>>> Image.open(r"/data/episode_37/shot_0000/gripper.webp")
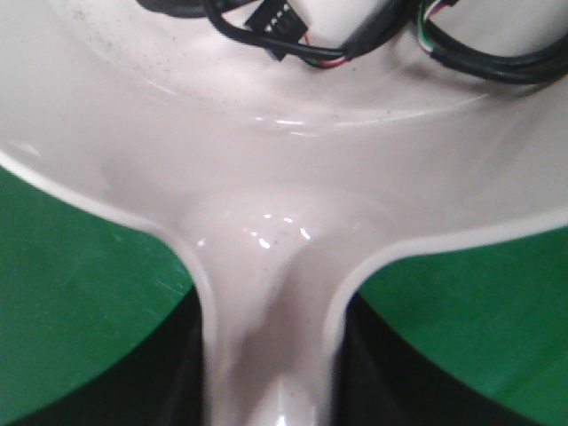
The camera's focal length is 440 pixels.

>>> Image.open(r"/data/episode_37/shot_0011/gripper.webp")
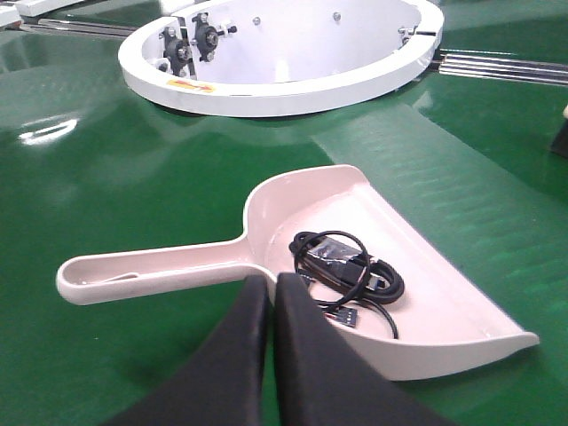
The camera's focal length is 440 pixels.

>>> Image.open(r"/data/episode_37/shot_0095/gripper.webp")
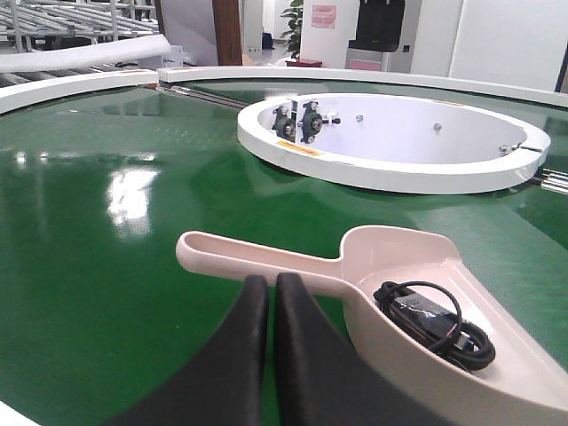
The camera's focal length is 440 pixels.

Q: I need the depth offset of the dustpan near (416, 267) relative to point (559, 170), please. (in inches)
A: -13.0 in
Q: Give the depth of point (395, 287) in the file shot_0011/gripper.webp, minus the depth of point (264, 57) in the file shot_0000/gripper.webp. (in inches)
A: 7.2 in
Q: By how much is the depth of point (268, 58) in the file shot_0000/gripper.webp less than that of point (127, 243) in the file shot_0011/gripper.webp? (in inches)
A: 11.0 in
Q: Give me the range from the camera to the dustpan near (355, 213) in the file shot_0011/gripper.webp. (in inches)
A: 17.0 in
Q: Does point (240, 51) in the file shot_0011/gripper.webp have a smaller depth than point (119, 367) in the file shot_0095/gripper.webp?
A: no
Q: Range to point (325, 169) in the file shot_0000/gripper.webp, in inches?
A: 5.3 in
